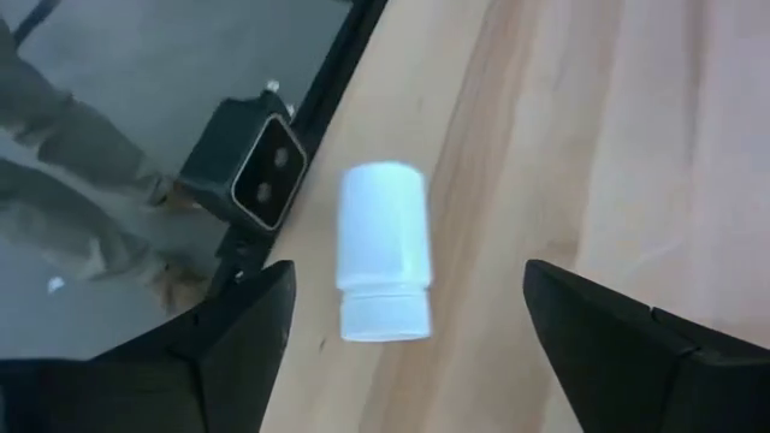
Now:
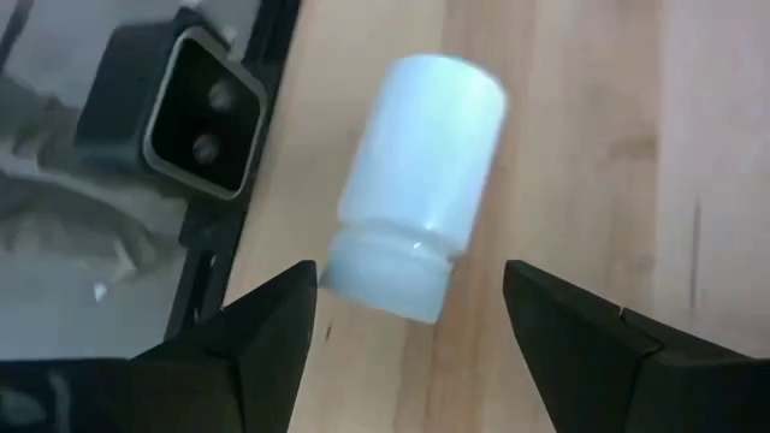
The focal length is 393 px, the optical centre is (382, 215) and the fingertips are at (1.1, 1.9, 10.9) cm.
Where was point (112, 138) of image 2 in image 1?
[216, 179]
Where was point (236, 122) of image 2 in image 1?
[285, 176]
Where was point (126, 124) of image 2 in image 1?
[226, 171]
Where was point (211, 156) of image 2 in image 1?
[265, 199]
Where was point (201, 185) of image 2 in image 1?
[255, 218]
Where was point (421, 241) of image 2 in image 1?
[402, 284]
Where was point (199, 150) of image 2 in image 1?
[259, 193]
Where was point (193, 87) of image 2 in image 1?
[267, 148]
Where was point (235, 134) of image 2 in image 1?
[282, 185]
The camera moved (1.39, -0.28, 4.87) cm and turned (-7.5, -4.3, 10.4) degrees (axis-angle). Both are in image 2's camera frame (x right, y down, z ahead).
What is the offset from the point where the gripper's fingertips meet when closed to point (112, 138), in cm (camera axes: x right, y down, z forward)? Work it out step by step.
Match in image 1: (216, 179)
Lens distortion: small
With the camera's turn undone = (216, 179) rotated by (7.5, 4.3, -10.4) degrees = (239, 156)
Disparity in x = 239 - 112 = 127 px
Pixels from centre = 239 - 382 = -143 px
Depth = (focal length * move right - pixels from centre * move ahead) / disparity = (393 * 1.39 - (-143) * 4.87) / 127 = (546.27 - (-696.41)) / 127 = 1242.68 / 127 = 9.8 cm
Right of the camera = (x - centre x) * depth / focal length = (112 - 382) * 9.8 / 393 = -6.7 cm
Down from the camera = (y - centre y) * depth / focal length = (138 - 215) * 9.8 / 393 = -1.9 cm
From the fingertips = (right, down, depth) - fingertips = (-6.7, -1.9, 9.8) - (1.1, 1.9, 10.9) = (-7.8, -3.8, -1.1) cm
Would closing now pinch that exact spot? no
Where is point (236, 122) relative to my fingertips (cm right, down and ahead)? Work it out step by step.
Match in image 1: (285, 176)
Lens distortion: small
With the camera's turn undone = (285, 176) rotated by (7.5, 4.3, -10.4) degrees = (304, 140)
Disparity in x = 304 - 236 = 68 px
Pixels from centre = 304 - 382 = -78 px
Depth = (focal length * move right - pixels from centre * move ahead) / disparity = (393 * 1.39 - (-78) * 4.87) / 68 = (546.27 - (-379.86)) / 68 = 926.13 / 68 = 13.6 cm
Right of the camera = (x - centre x) * depth / focal length = (236 - 382) * 13.6 / 393 = -5.1 cm
Down from the camera = (y - centre y) * depth / focal length = (122 - 215) * 13.6 / 393 = -3.2 cm
From the fingertips = (right, down, depth) - fingertips = (-5.1, -3.2, 13.6) - (1.1, 1.9, 10.9) = (-6.2, -5.1, 2.7) cm
Would closing now pinch that exact spot? no
